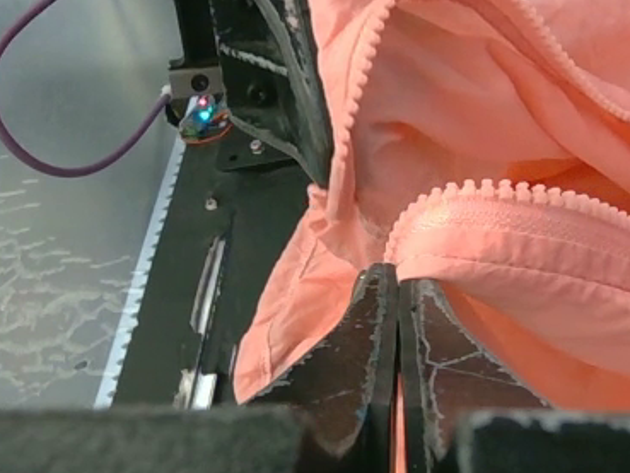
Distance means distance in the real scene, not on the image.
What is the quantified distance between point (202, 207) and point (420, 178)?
0.363 metres

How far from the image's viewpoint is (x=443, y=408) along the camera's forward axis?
0.077 metres

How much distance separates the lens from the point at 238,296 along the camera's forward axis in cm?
47.7

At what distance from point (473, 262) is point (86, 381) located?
38.9cm

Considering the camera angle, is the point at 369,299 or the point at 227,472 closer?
the point at 227,472

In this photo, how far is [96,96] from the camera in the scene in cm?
67.7

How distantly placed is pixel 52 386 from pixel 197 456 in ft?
1.608

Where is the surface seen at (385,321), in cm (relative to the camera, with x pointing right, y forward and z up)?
(1.1, 11.0, -1.3)

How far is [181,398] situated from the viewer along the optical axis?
17.63 inches

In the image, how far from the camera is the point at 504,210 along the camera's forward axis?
0.478ft

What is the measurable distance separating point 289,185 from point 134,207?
124 millimetres

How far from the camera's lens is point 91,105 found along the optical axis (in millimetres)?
670

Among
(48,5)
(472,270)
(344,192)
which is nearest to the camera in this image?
(472,270)

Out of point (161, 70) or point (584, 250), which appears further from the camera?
point (161, 70)

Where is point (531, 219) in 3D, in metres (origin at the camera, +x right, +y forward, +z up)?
(0.044, 0.146, 0.003)

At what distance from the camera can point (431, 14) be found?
17.7cm

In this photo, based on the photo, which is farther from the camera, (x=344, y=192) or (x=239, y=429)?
(x=344, y=192)

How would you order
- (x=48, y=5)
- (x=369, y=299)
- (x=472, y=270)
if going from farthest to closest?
(x=48, y=5)
(x=472, y=270)
(x=369, y=299)

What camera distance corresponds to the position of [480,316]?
15.7 cm

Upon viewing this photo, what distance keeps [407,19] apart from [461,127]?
1.36 inches

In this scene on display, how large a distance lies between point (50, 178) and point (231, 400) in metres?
0.289

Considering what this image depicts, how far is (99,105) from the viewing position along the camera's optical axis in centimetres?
66.5

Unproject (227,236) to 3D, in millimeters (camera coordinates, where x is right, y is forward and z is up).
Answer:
(-57, 511, 1)
